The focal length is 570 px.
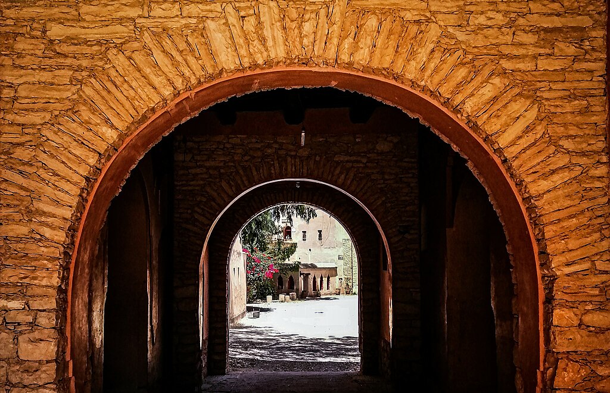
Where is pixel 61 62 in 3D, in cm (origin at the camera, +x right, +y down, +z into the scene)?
(-141, -78, 329)

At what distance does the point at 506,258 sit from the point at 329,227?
29374 mm

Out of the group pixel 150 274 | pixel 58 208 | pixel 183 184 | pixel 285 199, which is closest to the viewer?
pixel 58 208

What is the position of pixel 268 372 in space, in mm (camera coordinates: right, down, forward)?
(-582, 2845, 9203)

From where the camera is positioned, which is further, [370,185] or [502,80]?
[370,185]

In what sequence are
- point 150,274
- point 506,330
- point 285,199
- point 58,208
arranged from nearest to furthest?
1. point 58,208
2. point 506,330
3. point 150,274
4. point 285,199

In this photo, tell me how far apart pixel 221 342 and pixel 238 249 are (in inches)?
311

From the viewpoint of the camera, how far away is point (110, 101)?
323 centimetres

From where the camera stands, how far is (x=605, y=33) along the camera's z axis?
10.8 feet

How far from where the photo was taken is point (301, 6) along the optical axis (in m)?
3.24

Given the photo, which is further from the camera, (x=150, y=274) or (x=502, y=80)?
(x=150, y=274)

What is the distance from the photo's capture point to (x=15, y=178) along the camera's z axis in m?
3.22

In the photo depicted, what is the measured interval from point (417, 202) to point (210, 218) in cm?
278

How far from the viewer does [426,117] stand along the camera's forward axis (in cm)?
365

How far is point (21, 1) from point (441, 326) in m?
4.88

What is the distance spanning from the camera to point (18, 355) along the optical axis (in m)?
3.18

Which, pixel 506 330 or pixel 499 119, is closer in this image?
pixel 499 119

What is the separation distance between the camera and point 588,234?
10.4ft

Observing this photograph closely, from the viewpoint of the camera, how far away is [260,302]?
2475 cm

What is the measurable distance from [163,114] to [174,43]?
1.44 feet

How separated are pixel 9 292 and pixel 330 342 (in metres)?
10.7

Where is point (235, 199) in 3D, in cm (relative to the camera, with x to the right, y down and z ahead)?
(-95, 4, 775)

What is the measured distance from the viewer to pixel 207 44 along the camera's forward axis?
3242 mm
